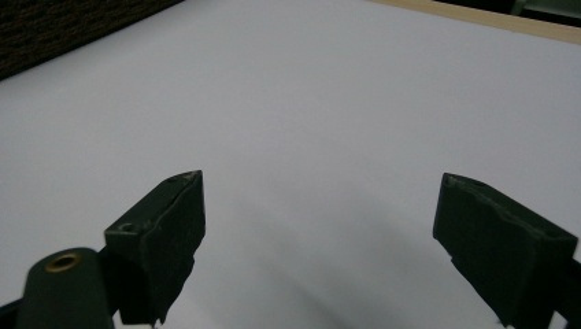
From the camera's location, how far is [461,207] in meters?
0.085

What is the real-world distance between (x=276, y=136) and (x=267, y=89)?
0.063 m

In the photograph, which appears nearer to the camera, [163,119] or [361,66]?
[163,119]

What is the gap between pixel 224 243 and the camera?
0.575ft

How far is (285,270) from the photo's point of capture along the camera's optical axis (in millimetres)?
161

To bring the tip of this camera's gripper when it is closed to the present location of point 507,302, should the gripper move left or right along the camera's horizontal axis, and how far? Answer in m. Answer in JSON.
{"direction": "right", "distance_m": 0.043}

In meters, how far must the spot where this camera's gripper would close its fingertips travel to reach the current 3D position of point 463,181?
0.049

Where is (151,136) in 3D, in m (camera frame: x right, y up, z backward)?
(-0.113, 0.023, -0.242)

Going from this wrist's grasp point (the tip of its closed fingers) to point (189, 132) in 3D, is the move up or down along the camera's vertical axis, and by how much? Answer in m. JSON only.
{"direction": "up", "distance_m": 0.033}

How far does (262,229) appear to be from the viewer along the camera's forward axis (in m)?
0.179

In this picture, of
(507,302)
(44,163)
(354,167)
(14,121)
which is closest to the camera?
(507,302)

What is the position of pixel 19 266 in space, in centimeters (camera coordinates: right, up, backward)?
(-15.9, -6.0, -17.5)

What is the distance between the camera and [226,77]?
291 mm

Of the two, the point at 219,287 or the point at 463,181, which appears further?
the point at 219,287

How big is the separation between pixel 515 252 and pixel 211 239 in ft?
0.491

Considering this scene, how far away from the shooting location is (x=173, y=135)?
24.2 centimetres

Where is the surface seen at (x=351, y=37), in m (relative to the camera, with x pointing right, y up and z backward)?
(0.067, 0.139, -0.325)

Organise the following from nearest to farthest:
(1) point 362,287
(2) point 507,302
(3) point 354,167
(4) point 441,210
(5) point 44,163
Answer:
1. (2) point 507,302
2. (4) point 441,210
3. (1) point 362,287
4. (3) point 354,167
5. (5) point 44,163

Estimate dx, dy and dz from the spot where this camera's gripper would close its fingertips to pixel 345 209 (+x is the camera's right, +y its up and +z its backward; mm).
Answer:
(26, -21, -72)

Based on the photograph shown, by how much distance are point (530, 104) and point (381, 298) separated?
20.3 centimetres

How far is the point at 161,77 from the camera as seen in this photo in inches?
11.83

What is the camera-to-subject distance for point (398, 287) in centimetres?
15.1

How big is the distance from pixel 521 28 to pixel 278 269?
0.413 meters

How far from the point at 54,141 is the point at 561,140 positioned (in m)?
0.389

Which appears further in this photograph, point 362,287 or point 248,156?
point 248,156

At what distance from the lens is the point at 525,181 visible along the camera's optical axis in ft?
0.610

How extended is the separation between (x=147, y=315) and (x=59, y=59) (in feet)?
1.289
